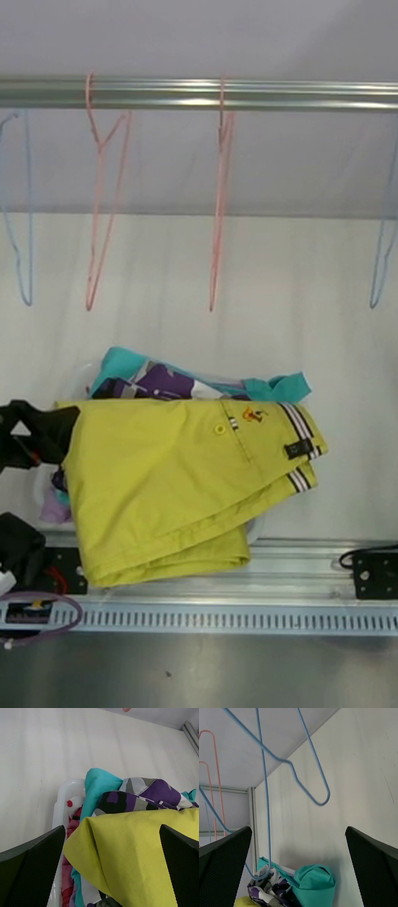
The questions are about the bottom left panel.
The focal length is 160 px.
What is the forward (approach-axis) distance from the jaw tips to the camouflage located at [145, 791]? 12.5 cm
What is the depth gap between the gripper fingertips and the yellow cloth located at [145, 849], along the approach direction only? 0.6 cm
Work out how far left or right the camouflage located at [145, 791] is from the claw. right: 5.9 cm
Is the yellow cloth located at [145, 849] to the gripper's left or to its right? right
